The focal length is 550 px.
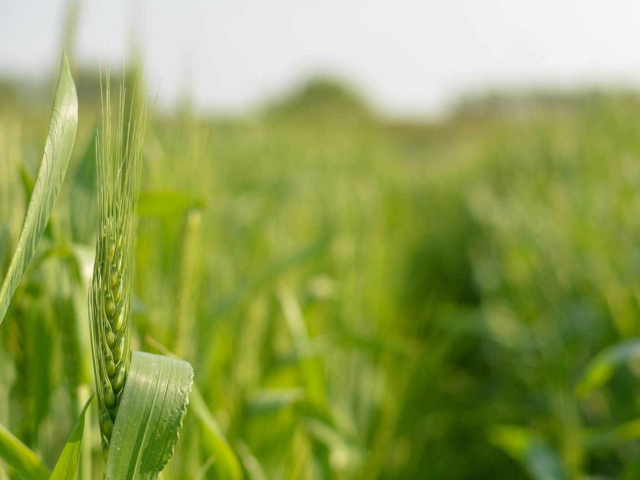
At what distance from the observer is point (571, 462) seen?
0.88m

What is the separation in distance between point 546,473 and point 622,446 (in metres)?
0.25

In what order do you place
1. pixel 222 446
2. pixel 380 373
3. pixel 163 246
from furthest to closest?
pixel 380 373 → pixel 163 246 → pixel 222 446

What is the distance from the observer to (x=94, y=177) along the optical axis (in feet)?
1.63

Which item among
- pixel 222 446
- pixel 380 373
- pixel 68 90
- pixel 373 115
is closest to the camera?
pixel 68 90

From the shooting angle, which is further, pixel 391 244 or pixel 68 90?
pixel 391 244

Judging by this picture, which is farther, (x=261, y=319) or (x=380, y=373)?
(x=380, y=373)

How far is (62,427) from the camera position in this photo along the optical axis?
2.20ft

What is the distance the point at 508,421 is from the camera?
1.32 m

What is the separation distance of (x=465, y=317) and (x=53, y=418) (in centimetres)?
112

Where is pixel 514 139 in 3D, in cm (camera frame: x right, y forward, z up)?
(114, 320, 59)

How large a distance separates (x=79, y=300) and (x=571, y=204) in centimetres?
148

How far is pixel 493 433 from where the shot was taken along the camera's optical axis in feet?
3.99

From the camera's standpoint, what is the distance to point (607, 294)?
1043mm

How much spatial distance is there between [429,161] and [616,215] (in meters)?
5.46

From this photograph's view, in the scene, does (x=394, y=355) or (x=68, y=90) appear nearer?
(x=68, y=90)

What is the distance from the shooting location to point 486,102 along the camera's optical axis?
5.65 meters

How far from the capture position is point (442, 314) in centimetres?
183

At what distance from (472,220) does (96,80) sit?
2.44 meters

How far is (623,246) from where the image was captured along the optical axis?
4.24ft

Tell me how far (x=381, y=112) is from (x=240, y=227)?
14.3 m

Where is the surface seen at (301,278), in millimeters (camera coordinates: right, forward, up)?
(-36, 1092, -76)

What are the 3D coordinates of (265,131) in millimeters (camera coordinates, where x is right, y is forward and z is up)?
(-370, 3703, 733)
